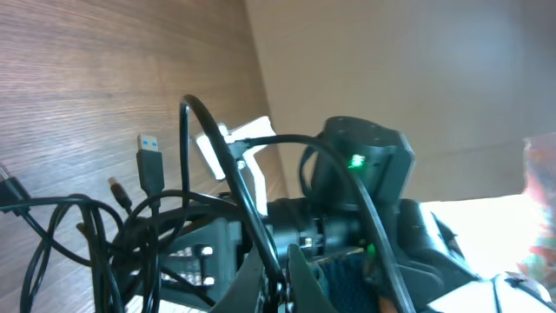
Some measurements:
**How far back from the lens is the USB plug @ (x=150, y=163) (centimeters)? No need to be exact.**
The camera sees the USB plug @ (x=150, y=163) at a depth of 19 centimeters.

